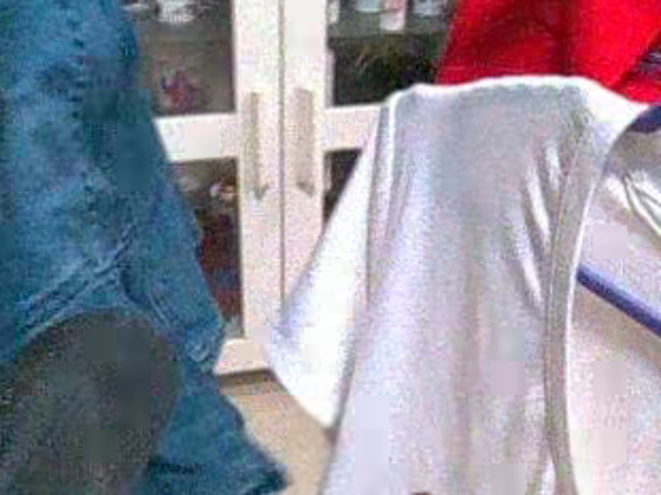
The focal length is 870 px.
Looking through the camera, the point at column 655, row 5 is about 0.507 m away.
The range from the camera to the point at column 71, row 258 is 0.405 m.
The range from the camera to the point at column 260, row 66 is 1.170 m.
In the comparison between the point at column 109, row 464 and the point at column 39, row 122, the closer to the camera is the point at column 109, row 464.
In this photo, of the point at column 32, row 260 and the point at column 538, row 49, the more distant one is the point at column 538, row 49.
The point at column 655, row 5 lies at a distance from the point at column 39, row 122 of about 0.352 m.
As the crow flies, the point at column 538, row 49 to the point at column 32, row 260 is 0.338 m.
